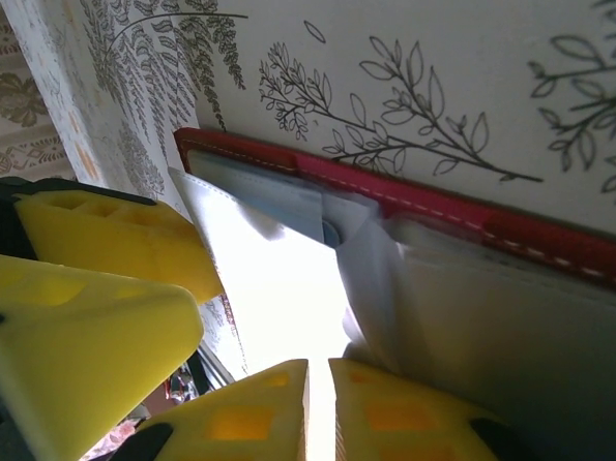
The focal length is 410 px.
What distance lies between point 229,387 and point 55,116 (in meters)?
0.47

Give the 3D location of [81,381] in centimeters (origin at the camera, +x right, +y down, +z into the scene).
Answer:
(-4.5, 3.0, 8.1)

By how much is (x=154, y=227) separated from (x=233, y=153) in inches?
1.42

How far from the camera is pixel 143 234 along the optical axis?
4.63 inches

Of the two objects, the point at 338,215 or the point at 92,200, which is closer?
the point at 338,215

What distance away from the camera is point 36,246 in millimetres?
122

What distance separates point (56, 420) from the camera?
0.08m

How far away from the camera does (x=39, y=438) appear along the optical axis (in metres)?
0.08

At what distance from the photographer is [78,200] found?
128 millimetres

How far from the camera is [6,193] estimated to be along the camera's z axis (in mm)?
120

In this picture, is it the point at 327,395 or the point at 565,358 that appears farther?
the point at 327,395

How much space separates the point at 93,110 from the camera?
0.818ft

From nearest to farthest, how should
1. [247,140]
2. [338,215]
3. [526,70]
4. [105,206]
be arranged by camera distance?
[526,70], [338,215], [247,140], [105,206]

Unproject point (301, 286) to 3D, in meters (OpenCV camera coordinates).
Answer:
(-0.001, 0.013, 0.095)

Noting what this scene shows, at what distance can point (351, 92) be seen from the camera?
0.214 ft

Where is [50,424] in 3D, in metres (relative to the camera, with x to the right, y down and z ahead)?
(-0.049, 0.037, 0.078)

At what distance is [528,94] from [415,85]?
0.02 meters

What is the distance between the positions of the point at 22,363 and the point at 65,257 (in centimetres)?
5.7

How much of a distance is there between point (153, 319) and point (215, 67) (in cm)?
6.1

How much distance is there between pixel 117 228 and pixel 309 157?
68 mm

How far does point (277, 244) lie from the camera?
0.09m

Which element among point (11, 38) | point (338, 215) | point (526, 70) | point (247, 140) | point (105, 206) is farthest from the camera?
point (11, 38)
